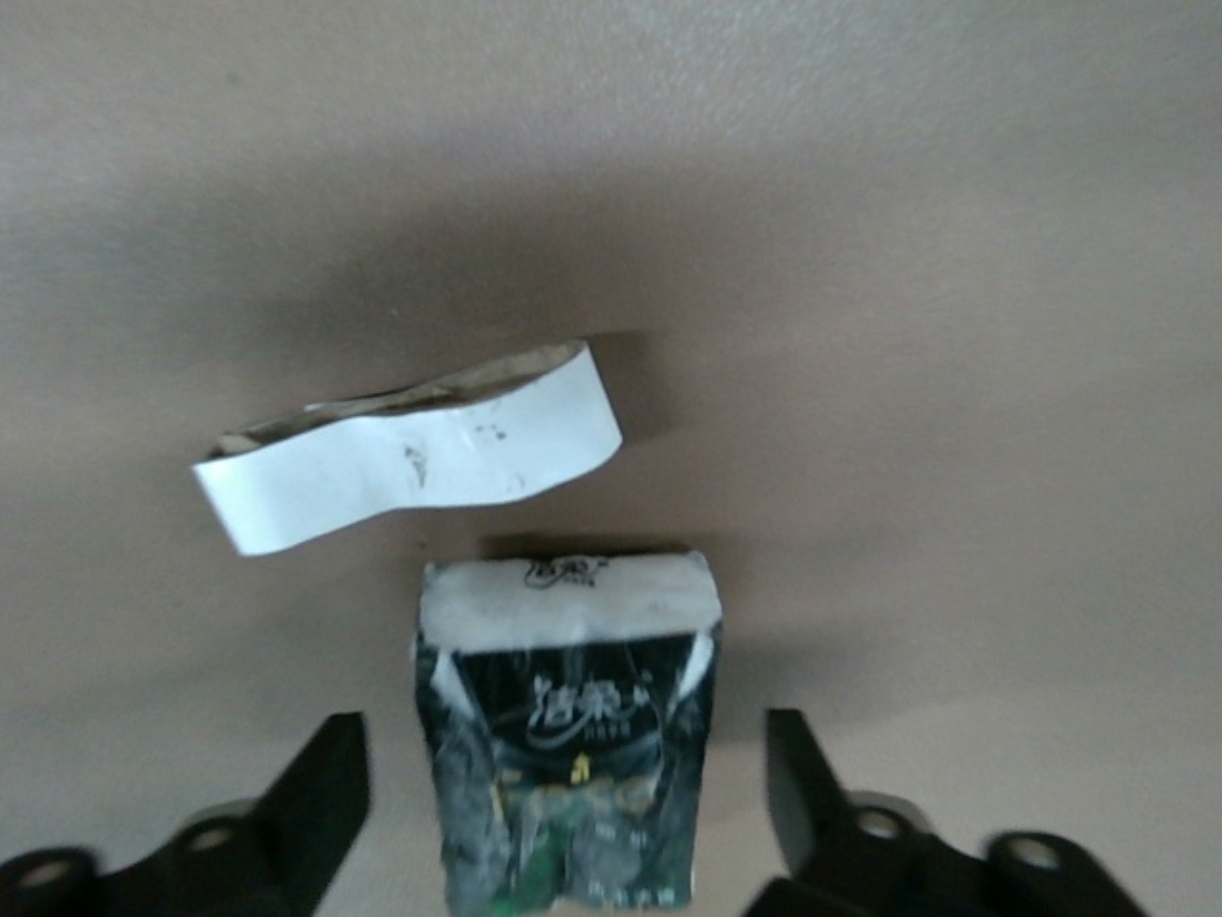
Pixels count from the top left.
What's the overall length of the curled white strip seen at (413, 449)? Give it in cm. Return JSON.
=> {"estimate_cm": 6.9}
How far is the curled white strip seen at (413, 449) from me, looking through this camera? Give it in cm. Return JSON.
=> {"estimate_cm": 11.8}
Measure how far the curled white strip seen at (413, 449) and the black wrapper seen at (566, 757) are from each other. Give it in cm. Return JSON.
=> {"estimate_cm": 5.9}
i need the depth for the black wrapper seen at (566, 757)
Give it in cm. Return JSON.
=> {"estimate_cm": 12.8}
